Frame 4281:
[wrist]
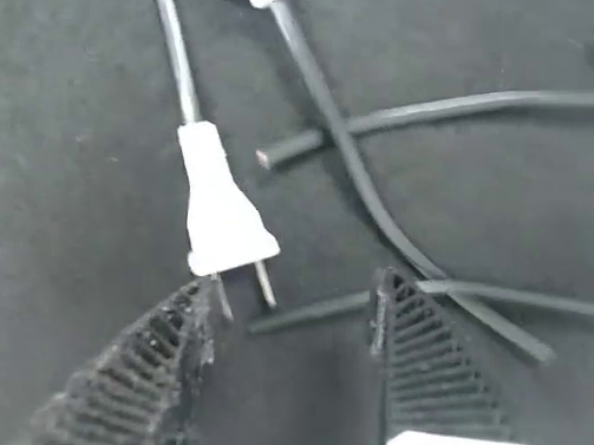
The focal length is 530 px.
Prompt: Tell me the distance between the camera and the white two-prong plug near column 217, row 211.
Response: It's roughly 14.4 cm from the lens.

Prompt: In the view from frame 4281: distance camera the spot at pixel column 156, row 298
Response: It's 15.6 cm away.

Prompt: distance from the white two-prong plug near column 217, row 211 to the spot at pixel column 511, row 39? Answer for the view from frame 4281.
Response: Close to 9.9 cm.

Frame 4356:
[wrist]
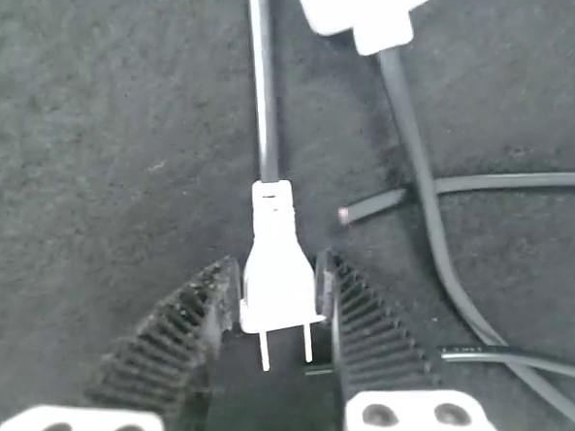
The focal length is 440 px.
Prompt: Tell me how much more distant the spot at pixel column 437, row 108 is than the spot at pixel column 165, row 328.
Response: Looks like 2.1 cm.

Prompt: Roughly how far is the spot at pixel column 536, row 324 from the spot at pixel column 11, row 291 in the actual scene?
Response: Roughly 15.2 cm.

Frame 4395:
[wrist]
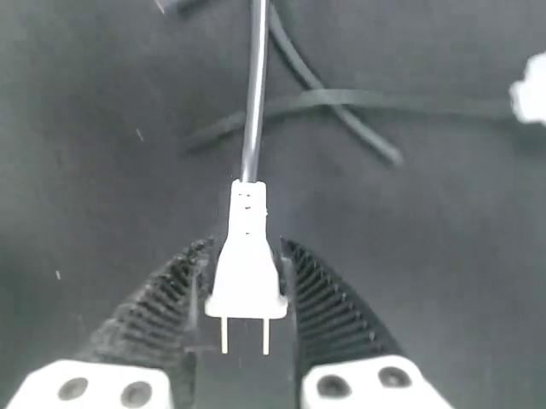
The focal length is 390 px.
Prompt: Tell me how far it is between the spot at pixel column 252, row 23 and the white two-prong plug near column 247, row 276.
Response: About 8.9 cm apart.

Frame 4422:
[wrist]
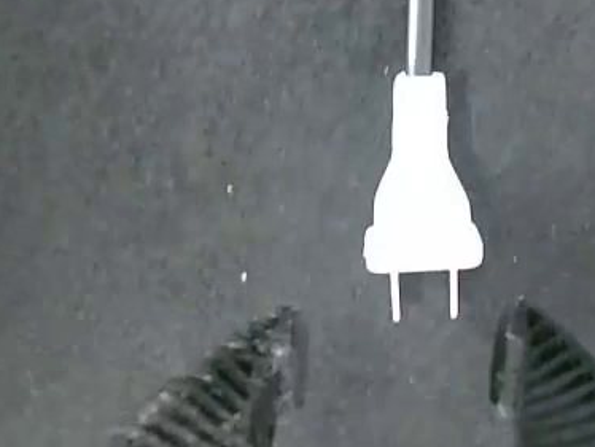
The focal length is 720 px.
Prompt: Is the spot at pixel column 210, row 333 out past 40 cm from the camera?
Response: no

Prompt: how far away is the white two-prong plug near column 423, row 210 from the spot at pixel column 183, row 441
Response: The distance is about 7.3 cm.

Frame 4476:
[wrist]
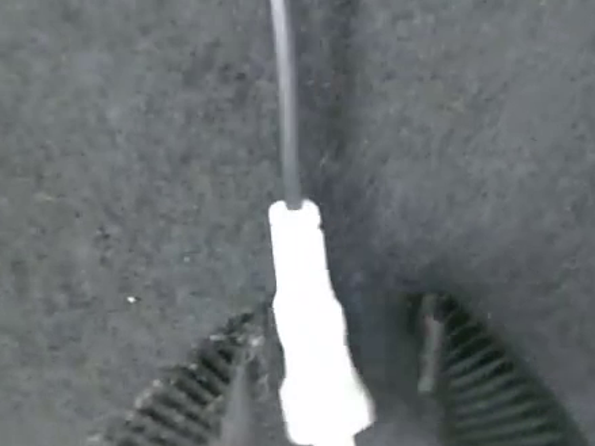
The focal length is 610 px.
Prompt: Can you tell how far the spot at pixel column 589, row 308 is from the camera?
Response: About 11.5 cm.

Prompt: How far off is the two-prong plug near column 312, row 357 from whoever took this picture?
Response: 10.9 cm.

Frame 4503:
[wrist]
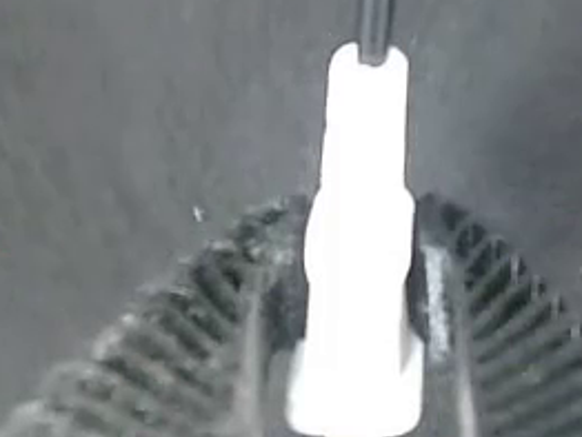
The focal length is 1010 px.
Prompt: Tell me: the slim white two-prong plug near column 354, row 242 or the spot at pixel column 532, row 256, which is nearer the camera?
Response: The closer one is the slim white two-prong plug near column 354, row 242.

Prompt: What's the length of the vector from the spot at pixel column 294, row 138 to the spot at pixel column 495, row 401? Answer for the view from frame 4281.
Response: 8.8 cm

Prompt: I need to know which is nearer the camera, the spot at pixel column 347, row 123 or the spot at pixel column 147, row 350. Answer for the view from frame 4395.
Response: The closer one is the spot at pixel column 147, row 350.

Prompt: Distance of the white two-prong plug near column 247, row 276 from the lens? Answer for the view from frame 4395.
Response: The depth is 11.4 cm.

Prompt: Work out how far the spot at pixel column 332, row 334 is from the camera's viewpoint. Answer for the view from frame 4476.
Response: It's roughly 10.9 cm from the lens.

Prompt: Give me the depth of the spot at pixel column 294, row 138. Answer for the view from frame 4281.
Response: It's 15.2 cm away.

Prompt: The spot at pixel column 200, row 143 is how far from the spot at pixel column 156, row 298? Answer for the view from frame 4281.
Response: Straight line: 4.8 cm.

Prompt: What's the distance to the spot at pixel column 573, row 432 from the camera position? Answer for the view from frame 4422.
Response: Somewhere near 9.3 cm.

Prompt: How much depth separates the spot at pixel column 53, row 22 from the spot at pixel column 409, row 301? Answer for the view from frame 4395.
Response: That's about 4.4 cm.

